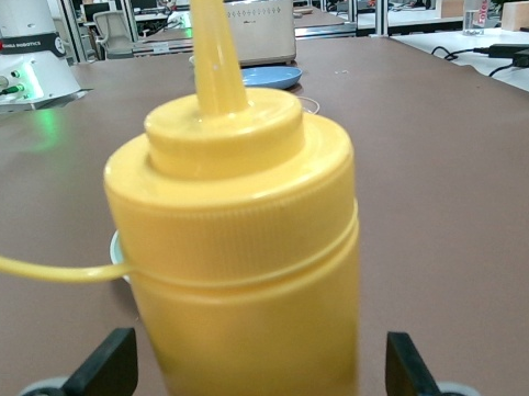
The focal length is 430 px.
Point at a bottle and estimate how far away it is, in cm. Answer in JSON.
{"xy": [233, 204], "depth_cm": 8.4}
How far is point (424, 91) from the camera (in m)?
0.809
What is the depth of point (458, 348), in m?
0.249
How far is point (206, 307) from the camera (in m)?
0.092
